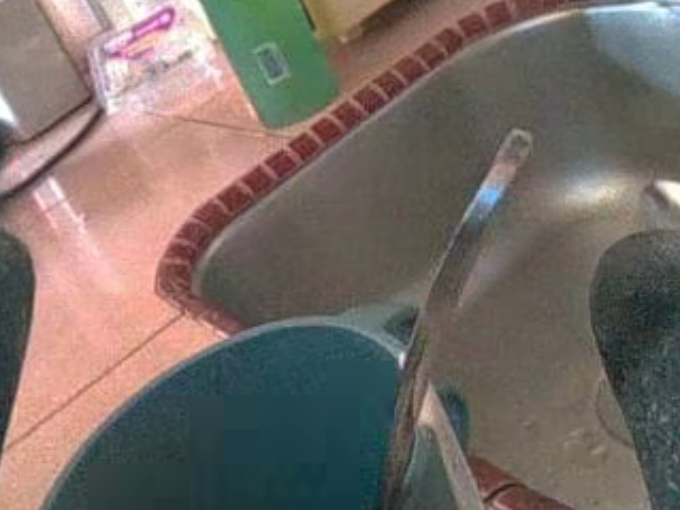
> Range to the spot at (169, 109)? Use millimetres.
731 millimetres
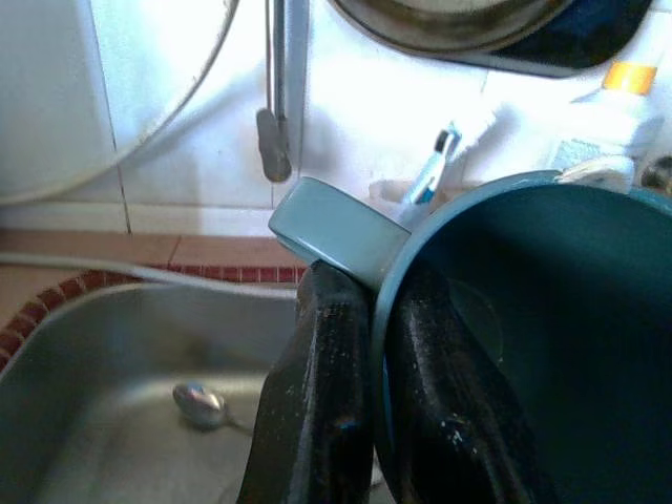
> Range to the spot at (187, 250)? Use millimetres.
453 millimetres
